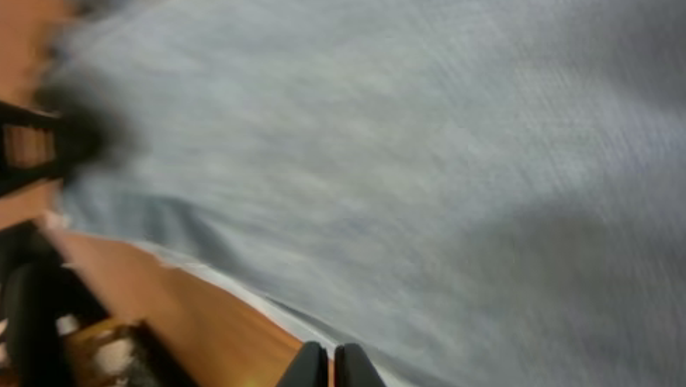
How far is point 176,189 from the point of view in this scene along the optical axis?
33.6 centimetres

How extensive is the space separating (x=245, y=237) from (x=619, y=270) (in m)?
0.213

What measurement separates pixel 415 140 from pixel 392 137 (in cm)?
1.2

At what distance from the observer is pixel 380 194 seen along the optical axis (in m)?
0.210

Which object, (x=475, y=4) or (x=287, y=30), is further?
(x=287, y=30)

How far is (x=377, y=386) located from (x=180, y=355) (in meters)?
0.428

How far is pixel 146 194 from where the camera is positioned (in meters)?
0.358

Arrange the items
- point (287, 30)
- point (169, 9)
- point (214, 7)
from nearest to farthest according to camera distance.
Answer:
point (287, 30), point (214, 7), point (169, 9)

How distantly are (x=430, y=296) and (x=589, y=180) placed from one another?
0.282 ft

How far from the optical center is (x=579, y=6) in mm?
138

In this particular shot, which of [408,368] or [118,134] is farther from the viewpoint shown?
[118,134]

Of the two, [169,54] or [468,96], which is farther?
[169,54]

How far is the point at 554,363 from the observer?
173mm

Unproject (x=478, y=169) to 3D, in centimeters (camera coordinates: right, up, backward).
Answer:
(5.1, 0.9, -17.4)

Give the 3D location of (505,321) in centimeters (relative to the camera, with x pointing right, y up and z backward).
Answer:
(6.5, -5.1, -18.3)

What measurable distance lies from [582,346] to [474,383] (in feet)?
0.180

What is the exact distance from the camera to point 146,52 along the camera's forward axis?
0.314m

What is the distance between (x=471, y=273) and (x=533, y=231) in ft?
0.110

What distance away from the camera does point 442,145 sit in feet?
0.595

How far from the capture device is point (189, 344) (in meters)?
0.421

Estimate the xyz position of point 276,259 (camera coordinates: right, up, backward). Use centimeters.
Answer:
(-4.1, -4.1, -28.1)

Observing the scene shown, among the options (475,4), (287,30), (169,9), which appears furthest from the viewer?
(169,9)

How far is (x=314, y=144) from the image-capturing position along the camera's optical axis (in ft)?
0.760
